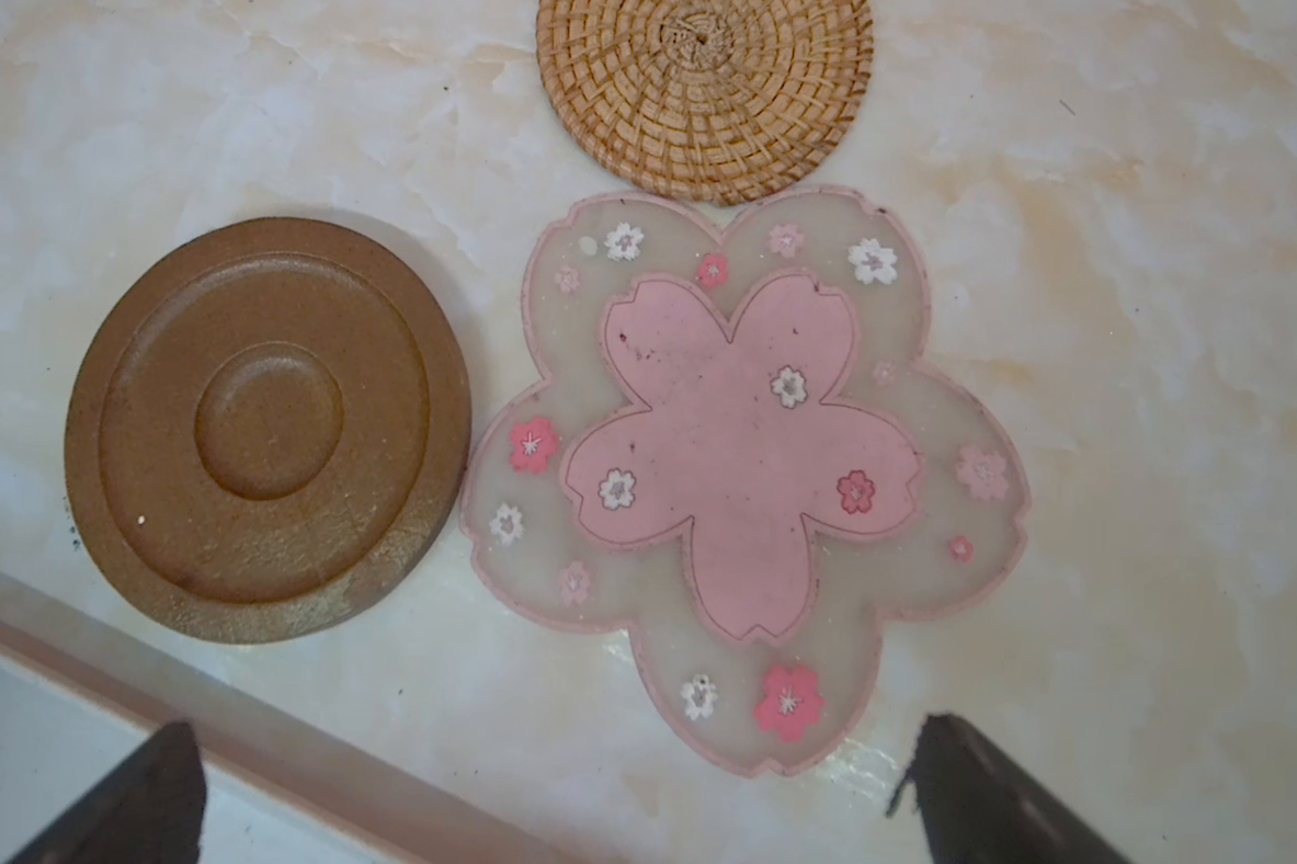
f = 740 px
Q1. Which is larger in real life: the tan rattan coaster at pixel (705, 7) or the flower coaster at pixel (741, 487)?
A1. flower coaster

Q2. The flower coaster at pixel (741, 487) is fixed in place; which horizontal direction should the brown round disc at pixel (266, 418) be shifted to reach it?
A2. right

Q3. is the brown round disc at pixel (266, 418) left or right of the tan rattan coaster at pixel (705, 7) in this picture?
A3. left

